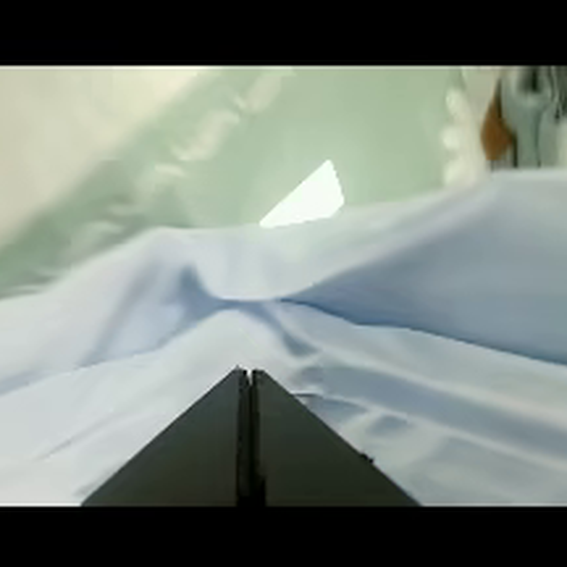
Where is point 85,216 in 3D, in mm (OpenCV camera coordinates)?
(-72, -24, 227)

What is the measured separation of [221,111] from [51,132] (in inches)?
2.99

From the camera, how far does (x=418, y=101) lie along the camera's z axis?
0.361 metres

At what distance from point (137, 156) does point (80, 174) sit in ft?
0.079

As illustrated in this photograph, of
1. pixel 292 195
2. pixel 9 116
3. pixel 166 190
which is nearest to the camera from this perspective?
pixel 9 116

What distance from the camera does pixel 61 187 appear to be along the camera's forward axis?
218 millimetres

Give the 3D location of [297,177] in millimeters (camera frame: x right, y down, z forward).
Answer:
(7, -51, 305)

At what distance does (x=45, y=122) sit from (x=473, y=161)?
29.1 cm

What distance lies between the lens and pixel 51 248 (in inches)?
8.73

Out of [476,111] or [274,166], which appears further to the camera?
[476,111]

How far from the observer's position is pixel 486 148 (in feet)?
1.383

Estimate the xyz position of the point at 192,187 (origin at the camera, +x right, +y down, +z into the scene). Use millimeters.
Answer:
(-37, -39, 258)

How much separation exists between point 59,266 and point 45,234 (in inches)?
0.52

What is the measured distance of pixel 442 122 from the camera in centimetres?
38.2

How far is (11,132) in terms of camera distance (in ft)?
0.659

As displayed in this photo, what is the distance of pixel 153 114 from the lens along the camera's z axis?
0.771 ft

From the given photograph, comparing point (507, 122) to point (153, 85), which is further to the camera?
point (507, 122)

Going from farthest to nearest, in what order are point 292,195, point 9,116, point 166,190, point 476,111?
point 476,111 > point 292,195 > point 166,190 > point 9,116

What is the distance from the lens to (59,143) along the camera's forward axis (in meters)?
0.213

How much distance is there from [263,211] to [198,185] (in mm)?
44

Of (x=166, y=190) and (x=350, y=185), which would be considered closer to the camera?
(x=166, y=190)

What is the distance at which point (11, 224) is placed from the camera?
0.210 m

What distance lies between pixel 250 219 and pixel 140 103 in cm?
7.9
